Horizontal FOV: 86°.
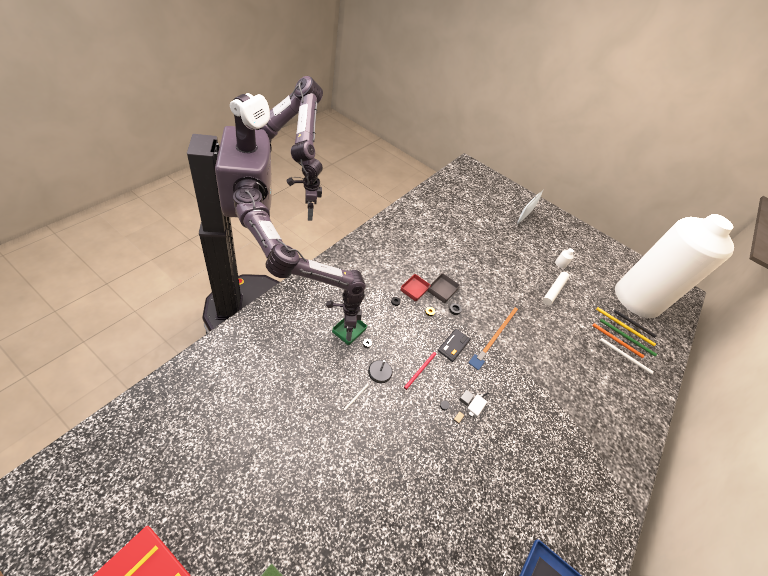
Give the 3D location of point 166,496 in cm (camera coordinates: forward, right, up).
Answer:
(126.2, -67.0, -64.3)

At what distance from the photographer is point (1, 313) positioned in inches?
92.64

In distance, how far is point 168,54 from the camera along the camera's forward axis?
9.093 ft

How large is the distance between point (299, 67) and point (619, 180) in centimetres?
290.0

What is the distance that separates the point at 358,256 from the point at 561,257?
3.644 ft

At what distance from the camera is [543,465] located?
5.058ft

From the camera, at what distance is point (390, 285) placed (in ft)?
6.432

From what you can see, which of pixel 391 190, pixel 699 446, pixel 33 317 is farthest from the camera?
pixel 391 190

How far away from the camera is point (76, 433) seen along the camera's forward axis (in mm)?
1325

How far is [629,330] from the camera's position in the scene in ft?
6.722

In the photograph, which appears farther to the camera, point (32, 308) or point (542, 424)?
point (32, 308)

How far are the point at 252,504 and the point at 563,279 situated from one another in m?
1.754

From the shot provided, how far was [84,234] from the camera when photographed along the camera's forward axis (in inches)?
110.43

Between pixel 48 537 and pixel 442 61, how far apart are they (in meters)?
3.714

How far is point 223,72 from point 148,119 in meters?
0.688

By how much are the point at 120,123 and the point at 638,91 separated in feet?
11.410

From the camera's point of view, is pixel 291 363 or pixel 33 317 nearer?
pixel 291 363

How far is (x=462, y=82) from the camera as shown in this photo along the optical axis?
339.7cm

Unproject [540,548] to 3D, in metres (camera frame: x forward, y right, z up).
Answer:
(1.357, 0.519, -0.863)

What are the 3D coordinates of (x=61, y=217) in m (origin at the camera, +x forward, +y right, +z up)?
(2.840, -2.237, 0.489)

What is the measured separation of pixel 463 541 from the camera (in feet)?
4.374

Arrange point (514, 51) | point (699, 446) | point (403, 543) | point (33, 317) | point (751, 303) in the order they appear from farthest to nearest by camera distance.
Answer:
1. point (514, 51)
2. point (33, 317)
3. point (751, 303)
4. point (699, 446)
5. point (403, 543)

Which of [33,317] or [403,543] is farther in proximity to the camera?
[33,317]
